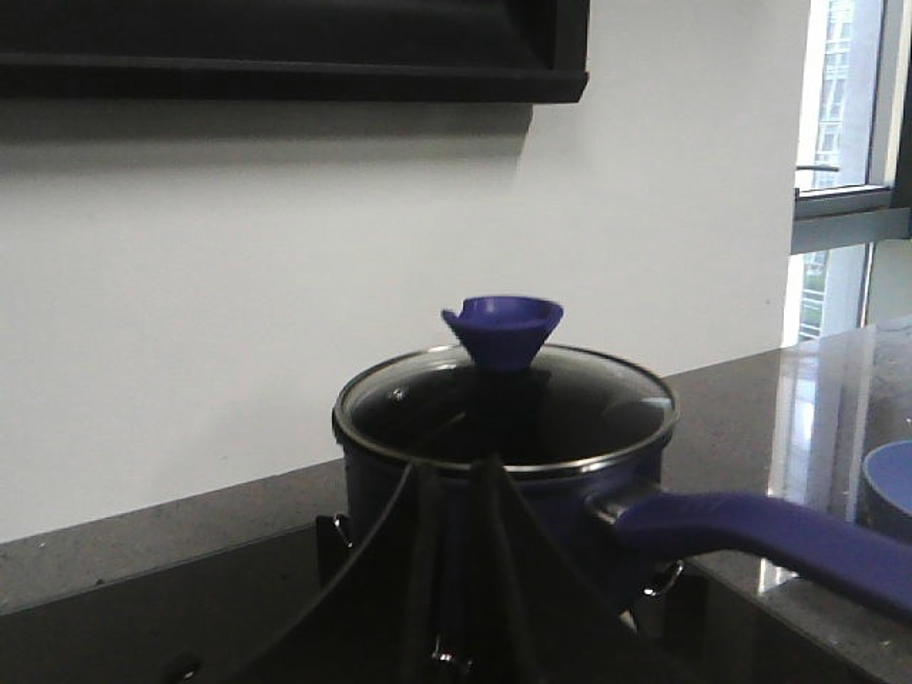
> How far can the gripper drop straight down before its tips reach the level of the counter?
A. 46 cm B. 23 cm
B
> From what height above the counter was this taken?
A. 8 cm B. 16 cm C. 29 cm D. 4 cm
C
